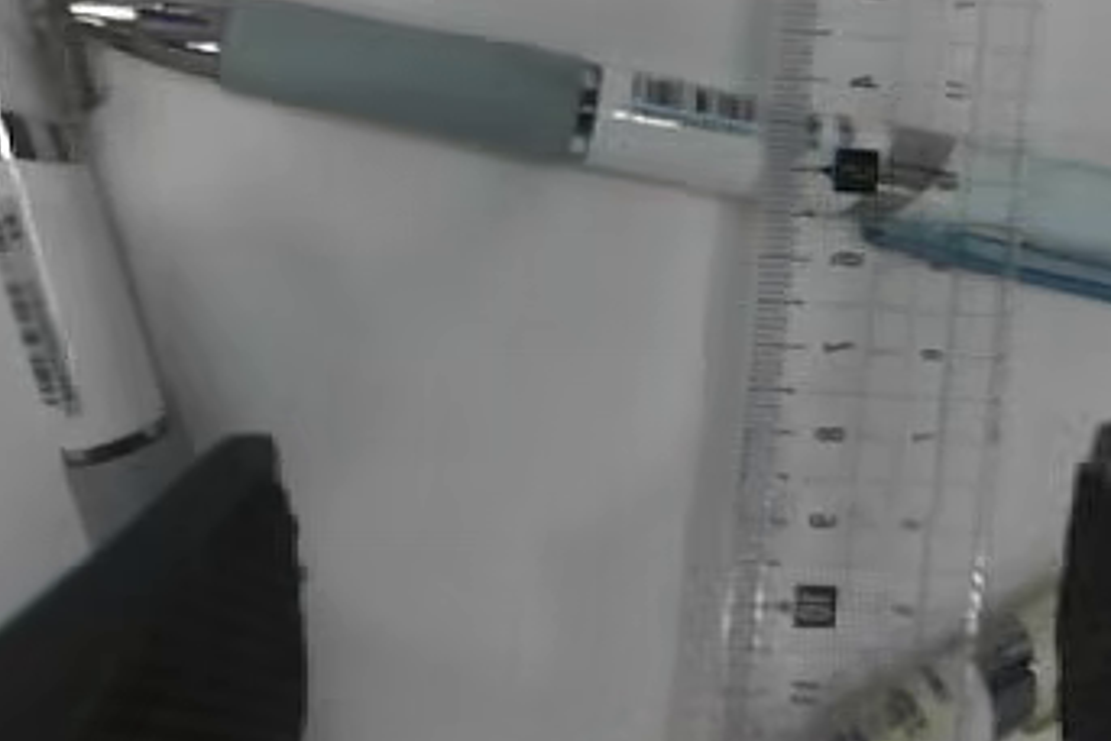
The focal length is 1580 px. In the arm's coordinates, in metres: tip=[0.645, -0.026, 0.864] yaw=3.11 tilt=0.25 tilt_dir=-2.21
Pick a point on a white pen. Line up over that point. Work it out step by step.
White pen: at (8, 237)
Spot straight below the gripper: (587, 236)
Gap right in the picture ~ -0.061 m
Gap up in the picture ~ 0.005 m
Picture right, in the arm's axes = (cos(yaw), sin(yaw)) = (cos(3.11), sin(3.11)) = (-1.000, 0.032)
Picture up, in the arm's axes = (-sin(yaw), cos(yaw)) = (-0.032, -1.000)
Move = gap right * picture right + gap up * picture up = -0.061 * (-1.000, 0.032) + 0.005 * (-0.032, -1.000) = (0.061, -0.007) m
Goal = tip + move = (0.645, -0.026) + (0.061, -0.007) = (0.706, -0.033) m
Length of the move = sqrt(0.061**2 + (-0.007)**2) = 0.061 m
Lined up already (within 0.02 m)? 0.061 >= 0.02, so no
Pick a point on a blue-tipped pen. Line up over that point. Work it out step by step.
Blue-tipped pen: at (720, 118)
Spot straight below the gripper: (587, 236)
Gap right in the picture ~ 0.015 m
Gap up in the picture ~ 0.015 m
Picture right, in the arm's axes = (cos(yaw), sin(yaw)) = (cos(3.11), sin(3.11)) = (-1.000, 0.032)
Picture up, in the arm's axes = (-sin(yaw), cos(yaw)) = (-0.032, -1.000)
Move = gap right * picture right + gap up * picture up = 0.015 * (-1.000, 0.032) + 0.015 * (-0.032, -1.000) = (-0.015, -0.015) m
Goal = tip + move = (0.645, -0.026) + (-0.015, -0.015) = (0.630, -0.041) m
Length of the move = sqrt((-0.015)**2 + (-0.015)**2) = 0.021 m
Lined up already (within 0.02 m)? 0.021 >= 0.02, so no
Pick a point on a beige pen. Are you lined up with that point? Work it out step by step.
Beige pen: at (882, 739)
Spot straight below the gripper: (587, 236)
Gap right in the picture ~ 0.032 m
Gap up in the picture ~ -0.058 m
Picture right, in the arm's axes = (cos(yaw), sin(yaw)) = (cos(3.11), sin(3.11)) = (-1.000, 0.032)
Picture up, in the arm's axes = (-sin(yaw), cos(yaw)) = (-0.032, -1.000)
Move = gap right * picture right + gap up * picture up = 0.032 * (-1.000, 0.032) + (-0.058) * (-0.032, -1.000) = (-0.030, 0.059) m
Goal = tip + move = (0.645, -0.026) + (-0.030, 0.059) = (0.615, 0.033) m
Length of the move = sqrt((-0.030)**2 + 0.059**2) = 0.066 m
Lined up (within 0.02 m)? 0.066 >= 0.02, so no
